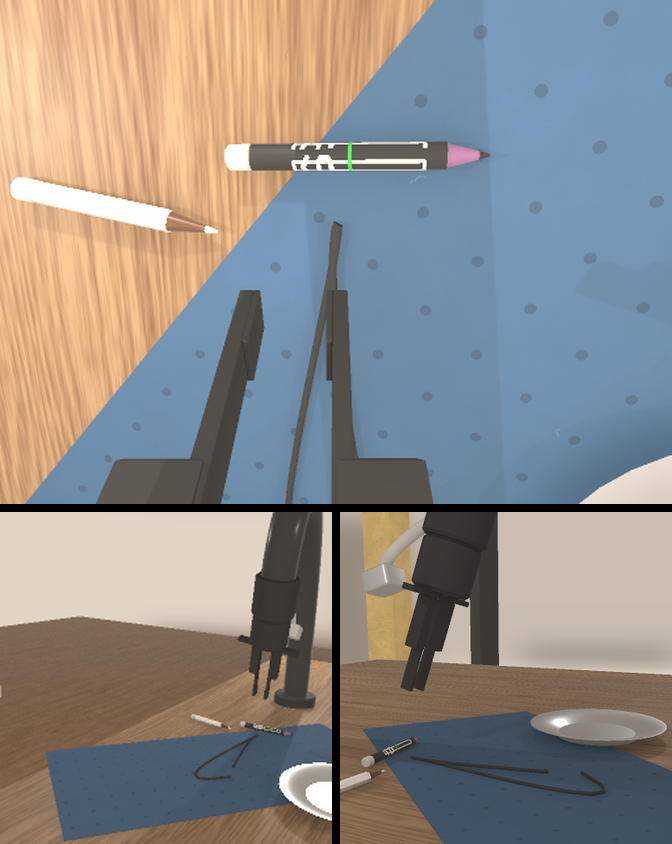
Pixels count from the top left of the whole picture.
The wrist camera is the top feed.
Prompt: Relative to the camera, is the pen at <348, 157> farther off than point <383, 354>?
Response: no

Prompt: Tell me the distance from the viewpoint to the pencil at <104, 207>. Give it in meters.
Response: Maybe 0.185 m.

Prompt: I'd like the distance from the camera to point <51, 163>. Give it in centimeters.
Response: 19.2 cm, roughly.

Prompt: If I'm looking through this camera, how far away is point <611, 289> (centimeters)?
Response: Close to 17.3 cm.

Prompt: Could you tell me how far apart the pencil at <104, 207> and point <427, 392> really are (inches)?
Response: Roughly 6.3 in.

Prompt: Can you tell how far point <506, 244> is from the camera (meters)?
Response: 0.174 m from the camera.

